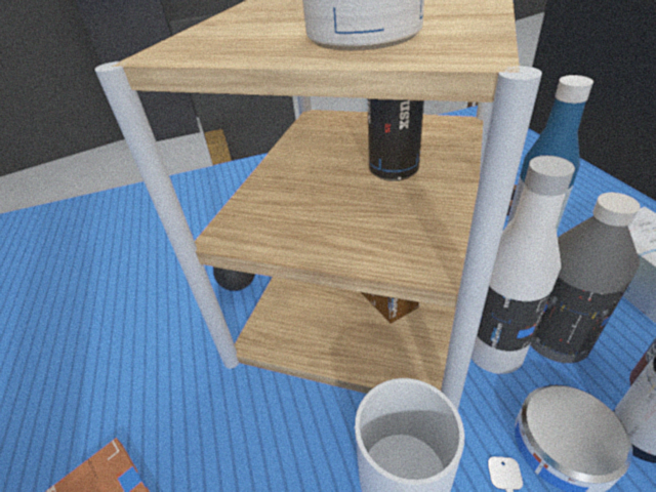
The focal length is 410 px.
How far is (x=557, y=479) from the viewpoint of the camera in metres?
0.335

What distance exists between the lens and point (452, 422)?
1.024 feet

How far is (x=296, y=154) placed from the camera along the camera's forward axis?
478 mm

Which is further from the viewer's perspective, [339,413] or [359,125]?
[359,125]

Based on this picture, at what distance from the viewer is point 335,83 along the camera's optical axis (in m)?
0.221

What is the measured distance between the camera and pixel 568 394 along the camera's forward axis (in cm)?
37.1

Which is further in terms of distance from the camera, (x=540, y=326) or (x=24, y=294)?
(x=24, y=294)

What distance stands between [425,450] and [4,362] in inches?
19.71

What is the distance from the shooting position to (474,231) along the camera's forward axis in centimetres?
24.9

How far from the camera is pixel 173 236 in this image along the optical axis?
33.7 centimetres

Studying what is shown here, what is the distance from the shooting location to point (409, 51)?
230mm

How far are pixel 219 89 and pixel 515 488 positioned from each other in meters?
0.387

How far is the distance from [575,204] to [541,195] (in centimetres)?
40.4

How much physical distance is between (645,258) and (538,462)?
0.266m

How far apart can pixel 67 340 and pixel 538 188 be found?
553mm

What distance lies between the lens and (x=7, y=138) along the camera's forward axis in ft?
7.246

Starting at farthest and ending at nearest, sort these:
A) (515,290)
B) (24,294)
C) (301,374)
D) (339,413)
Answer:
(24,294) > (301,374) > (339,413) > (515,290)

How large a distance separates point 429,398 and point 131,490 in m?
0.274

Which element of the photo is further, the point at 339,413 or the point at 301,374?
the point at 301,374

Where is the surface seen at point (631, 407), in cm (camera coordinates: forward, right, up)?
(34.5, 25.7, -13.7)

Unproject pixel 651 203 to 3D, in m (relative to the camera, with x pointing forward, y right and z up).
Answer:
(0.623, 0.495, 0.065)

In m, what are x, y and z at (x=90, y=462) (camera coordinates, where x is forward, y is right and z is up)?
(0.381, -0.222, -0.203)

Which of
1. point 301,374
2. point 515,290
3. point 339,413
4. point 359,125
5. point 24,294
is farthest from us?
point 24,294
